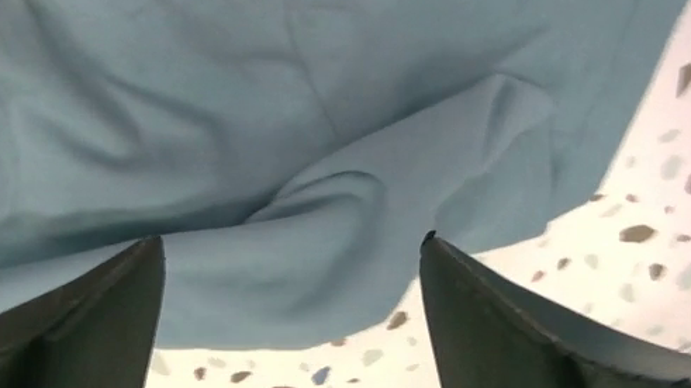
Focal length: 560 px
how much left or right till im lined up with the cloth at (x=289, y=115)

0.2 centimeters left

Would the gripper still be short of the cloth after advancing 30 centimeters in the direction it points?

no

